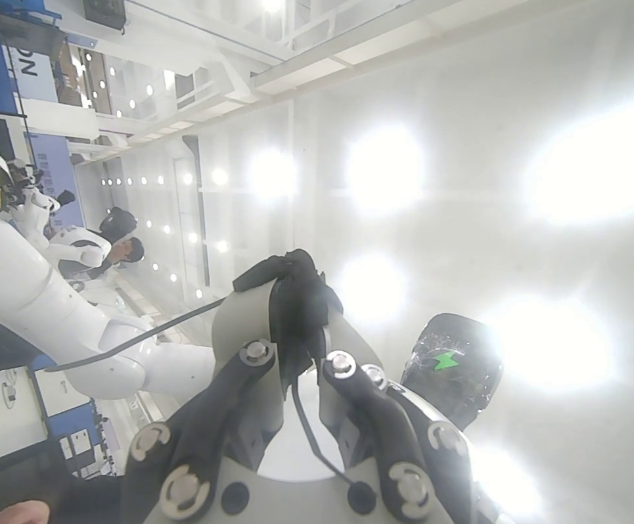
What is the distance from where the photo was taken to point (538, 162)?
3.79 meters

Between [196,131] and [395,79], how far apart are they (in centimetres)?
437.2

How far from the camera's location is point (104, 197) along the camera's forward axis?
669.9cm

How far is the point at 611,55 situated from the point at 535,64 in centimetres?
63.6

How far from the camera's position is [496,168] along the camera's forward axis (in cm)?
401.2

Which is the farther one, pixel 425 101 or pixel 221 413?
pixel 425 101

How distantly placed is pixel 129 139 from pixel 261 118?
3.15 m

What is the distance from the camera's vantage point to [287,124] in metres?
5.60

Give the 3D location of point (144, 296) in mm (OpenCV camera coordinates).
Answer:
(-4286, 916, 7029)

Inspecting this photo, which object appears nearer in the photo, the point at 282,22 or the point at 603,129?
the point at 603,129

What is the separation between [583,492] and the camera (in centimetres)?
394.0

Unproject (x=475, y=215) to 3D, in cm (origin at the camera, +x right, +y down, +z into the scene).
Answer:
(215.8, -59.5, 419.8)

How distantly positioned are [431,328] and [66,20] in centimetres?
646.6

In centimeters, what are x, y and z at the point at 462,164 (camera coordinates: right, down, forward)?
(195.5, -127.6, 419.7)

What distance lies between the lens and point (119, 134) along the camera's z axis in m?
6.52

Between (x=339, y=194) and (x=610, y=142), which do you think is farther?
(x=339, y=194)

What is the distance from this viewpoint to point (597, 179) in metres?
3.55

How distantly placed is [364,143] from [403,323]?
2960 mm

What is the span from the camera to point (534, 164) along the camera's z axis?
3.81 meters

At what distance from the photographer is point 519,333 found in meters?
4.14

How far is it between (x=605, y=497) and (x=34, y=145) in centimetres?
1017.8

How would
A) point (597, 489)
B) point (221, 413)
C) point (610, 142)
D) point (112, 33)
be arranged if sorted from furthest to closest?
point (112, 33) → point (597, 489) → point (610, 142) → point (221, 413)

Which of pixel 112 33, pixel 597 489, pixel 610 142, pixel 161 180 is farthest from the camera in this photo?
pixel 161 180
